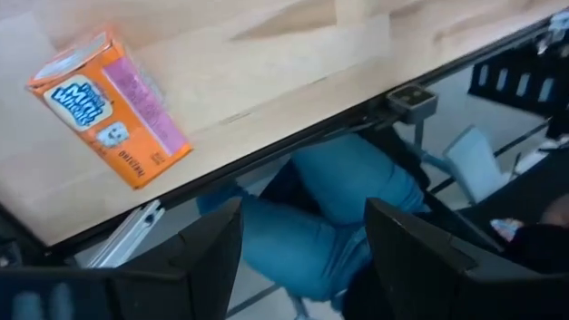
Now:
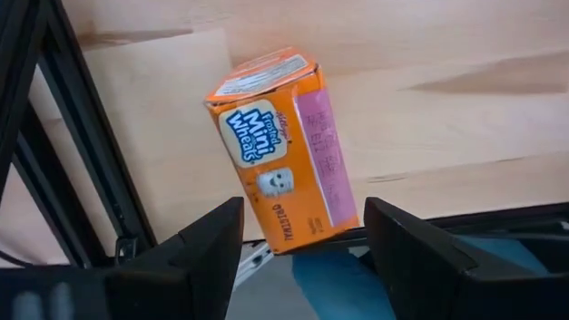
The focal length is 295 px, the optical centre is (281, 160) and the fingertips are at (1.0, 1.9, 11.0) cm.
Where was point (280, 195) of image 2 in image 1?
[121, 143]
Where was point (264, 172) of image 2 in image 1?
[101, 130]
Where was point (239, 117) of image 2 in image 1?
[62, 92]
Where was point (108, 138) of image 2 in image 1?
out of view
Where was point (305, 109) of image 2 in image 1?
[114, 75]
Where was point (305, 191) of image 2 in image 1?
[139, 135]
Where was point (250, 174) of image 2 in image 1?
[90, 134]
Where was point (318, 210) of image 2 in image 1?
[155, 147]
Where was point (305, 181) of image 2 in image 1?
[136, 128]
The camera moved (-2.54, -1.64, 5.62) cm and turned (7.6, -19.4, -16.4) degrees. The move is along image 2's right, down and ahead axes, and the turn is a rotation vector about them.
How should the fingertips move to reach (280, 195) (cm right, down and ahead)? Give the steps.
In image 1: (121, 143)
Lens distortion: small
Without the rotation = (121, 143) rotated by (-7.6, 19.4, 16.4) degrees = (238, 156)
Parallax in x = 238 - 280 = -42 px
Pixels from centre = 238 - 281 = -43 px
Depth = (focal length × move right - pixels from centre × move ahead) / parallax = (295 × (-2.54) - (-43) × 5.62) / (-42) = (-749.3 - (-241.66)) / (-42) = -507.64 / (-42) = 12.1 cm
Right of the camera = (x - centre x) × depth / focal length = (280 - 281) × 12.1 / 295 = 0.0 cm
Down from the camera = (y - centre y) × depth / focal length = (195 - 160) × 12.1 / 295 = 1.4 cm
From the fingertips = (right, down, depth) - fingertips = (0.0, 1.4, 12.1) - (1.0, 1.9, 11.0) = (-1.0, -0.5, 1.1) cm
Between the fingers? maybe
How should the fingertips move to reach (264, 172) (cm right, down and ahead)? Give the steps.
In image 1: (101, 130)
Lens distortion: small, but the shift is too small to rely on once the turn is undone
Estimated depth ≈ 11.2 cm
Right of the camera = (x - centre x) × depth / focal length = (264 - 281) × 11.2 / 295 = -0.6 cm
Down from the camera = (y - centre y) × depth / focal length = (172 - 160) × 11.2 / 295 = 0.5 cm
From the fingertips = (right, down, depth) - fingertips = (-0.6, 0.5, 11.2) - (1.0, 1.9, 11.0) = (-1.6, -1.4, 0.2) cm
Between the fingers? maybe
